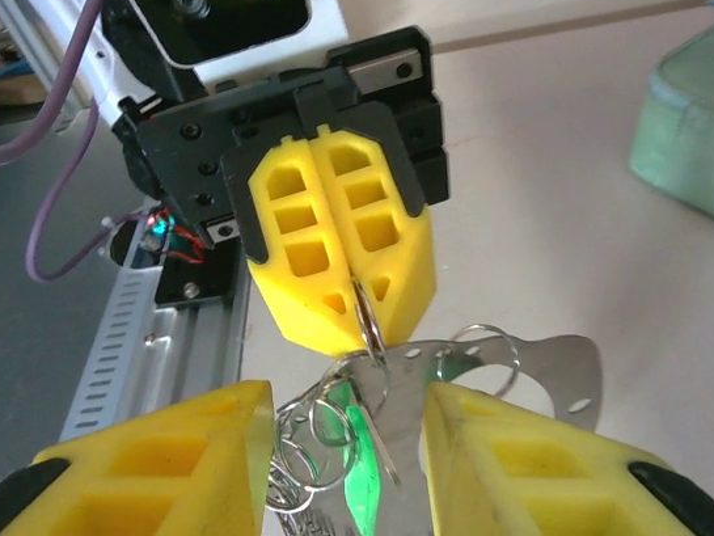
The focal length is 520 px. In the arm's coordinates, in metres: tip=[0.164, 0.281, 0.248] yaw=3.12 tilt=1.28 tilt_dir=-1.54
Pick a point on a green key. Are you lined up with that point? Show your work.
Green key: at (368, 464)
Where the gripper would land if lowered vertically: (377, 490)
Offset right in the picture ≈ -0.001 m
Offset up in the picture ≈ 0.005 m
Picture right, in the arm's axes = (cos(yaw), sin(yaw)) = (cos(3.12), sin(3.12)) = (-1.000, 0.022)
Picture up, in the arm's axes = (-sin(yaw), cos(yaw)) = (-0.022, -1.000)
Move = offset right × picture right + offset up × picture up = -0.001 × (-1.000, 0.022) + 0.005 × (-0.022, -1.000) = (0.001, -0.005) m
New position = tip + move = (0.164, 0.281) + (0.001, -0.005) = (0.165, 0.276) m
Distance to move = √(0.001² + (-0.005)²) = 0.005 m
Lined up (within 0.02 m)? 0.005 < 0.02, so yes
